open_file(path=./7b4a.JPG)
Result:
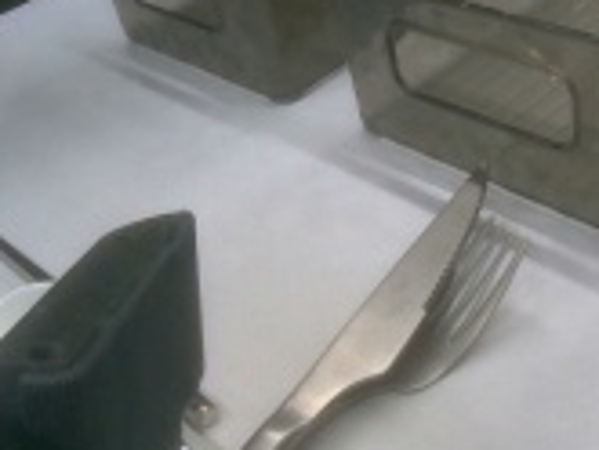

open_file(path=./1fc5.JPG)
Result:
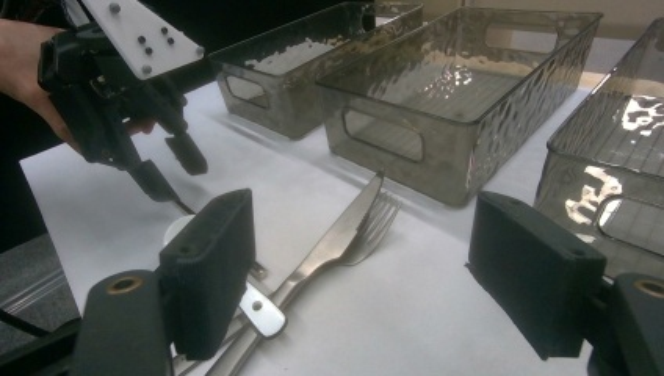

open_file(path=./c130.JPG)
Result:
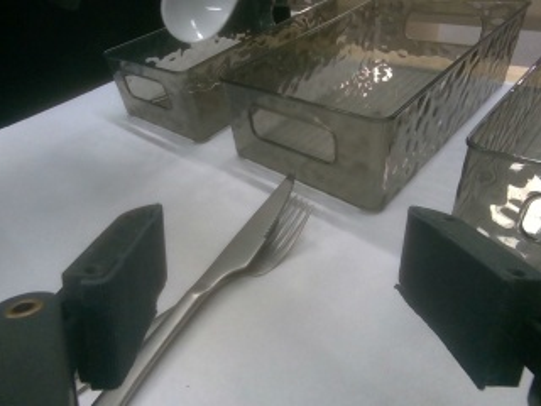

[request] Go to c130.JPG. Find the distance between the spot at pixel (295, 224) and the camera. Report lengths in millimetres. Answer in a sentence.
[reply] From where the picture was taken, the spot at pixel (295, 224) is about 270 millimeters away.
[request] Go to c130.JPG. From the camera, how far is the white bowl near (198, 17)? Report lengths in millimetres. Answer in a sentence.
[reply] Relative to the camera, the white bowl near (198, 17) sits at a depth of 258 millimeters.
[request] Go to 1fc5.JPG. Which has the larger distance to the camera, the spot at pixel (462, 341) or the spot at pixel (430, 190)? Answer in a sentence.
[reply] In terms of distance to the camera, between the spot at pixel (462, 341) and the spot at pixel (430, 190) the larger belongs to the spot at pixel (430, 190).
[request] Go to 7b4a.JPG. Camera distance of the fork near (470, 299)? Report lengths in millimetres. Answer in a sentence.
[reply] The camera sees the fork near (470, 299) at a depth of 256 millimeters.
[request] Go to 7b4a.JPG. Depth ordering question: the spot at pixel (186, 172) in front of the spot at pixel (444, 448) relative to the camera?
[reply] No.
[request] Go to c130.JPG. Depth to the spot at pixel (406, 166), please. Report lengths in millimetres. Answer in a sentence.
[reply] The spot at pixel (406, 166) appears at a camera distance of 273 millimeters.
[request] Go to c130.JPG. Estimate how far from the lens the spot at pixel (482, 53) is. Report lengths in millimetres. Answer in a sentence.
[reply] The distance from the camera to the spot at pixel (482, 53) is 303 millimeters.
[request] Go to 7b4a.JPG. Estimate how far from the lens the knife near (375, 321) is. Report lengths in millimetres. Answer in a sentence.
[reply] The camera sees the knife near (375, 321) at a depth of 241 millimeters.
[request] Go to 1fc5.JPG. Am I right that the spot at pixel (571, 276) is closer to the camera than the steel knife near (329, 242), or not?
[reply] Yes.
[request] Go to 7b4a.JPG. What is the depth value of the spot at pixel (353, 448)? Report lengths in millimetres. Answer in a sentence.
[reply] In camera coordinates, the spot at pixel (353, 448) has a depth of 226 millimeters.
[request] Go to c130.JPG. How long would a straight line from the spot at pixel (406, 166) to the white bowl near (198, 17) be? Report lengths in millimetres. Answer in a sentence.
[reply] The white bowl near (198, 17) lies at a distance from the spot at pixel (406, 166) of about 184 millimeters.
